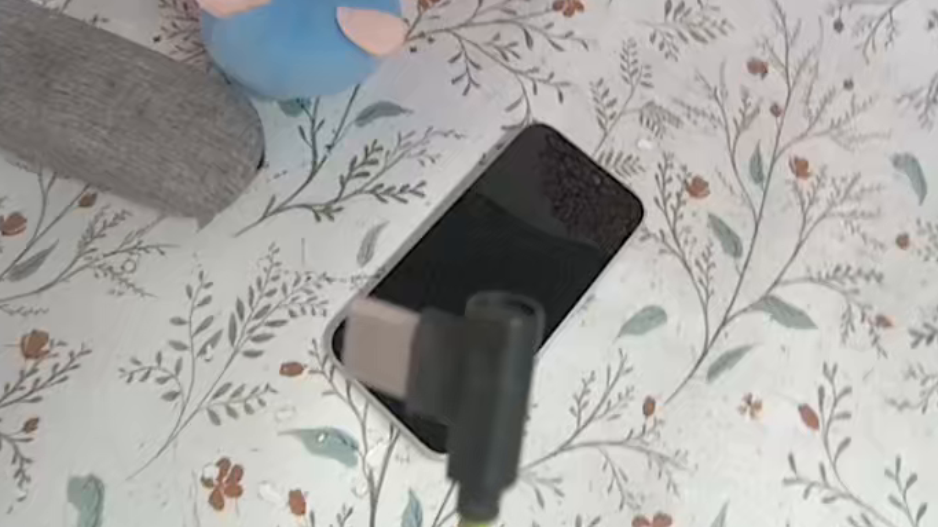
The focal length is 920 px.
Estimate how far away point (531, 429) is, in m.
0.37
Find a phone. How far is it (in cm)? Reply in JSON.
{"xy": [541, 220], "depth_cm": 41.1}
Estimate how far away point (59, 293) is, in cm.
37.5
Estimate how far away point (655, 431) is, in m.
0.38
